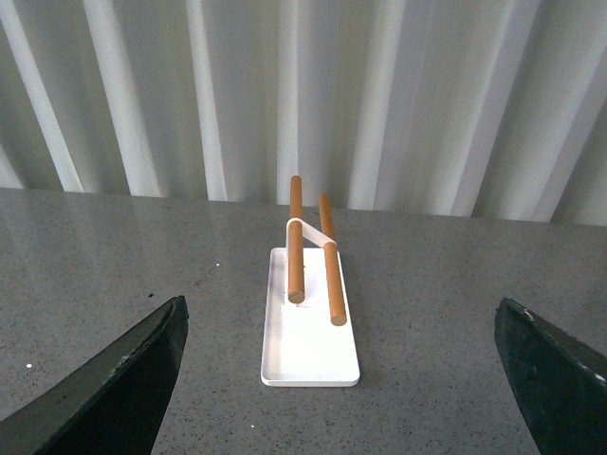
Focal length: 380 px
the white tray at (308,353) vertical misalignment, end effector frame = down by 26.8 cm
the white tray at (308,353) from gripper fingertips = 35.3 cm
